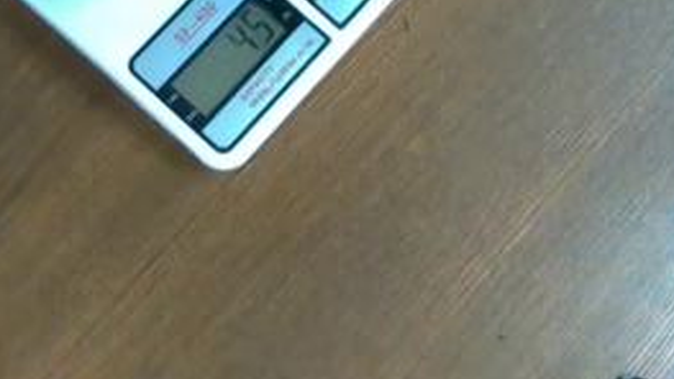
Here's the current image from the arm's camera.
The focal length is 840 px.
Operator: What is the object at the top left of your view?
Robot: It is a white digital scale.
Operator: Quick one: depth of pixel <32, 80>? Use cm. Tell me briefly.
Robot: Close to 34.8 centimetres.
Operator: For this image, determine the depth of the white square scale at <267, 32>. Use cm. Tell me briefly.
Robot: I'd estimate 34.6 centimetres.
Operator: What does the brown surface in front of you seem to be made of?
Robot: Wood, or a wood-look laminate.
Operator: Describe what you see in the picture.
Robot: Part of a white digital scale with a small display sits on a brown wood-grain surface that is otherwise mostly bare.
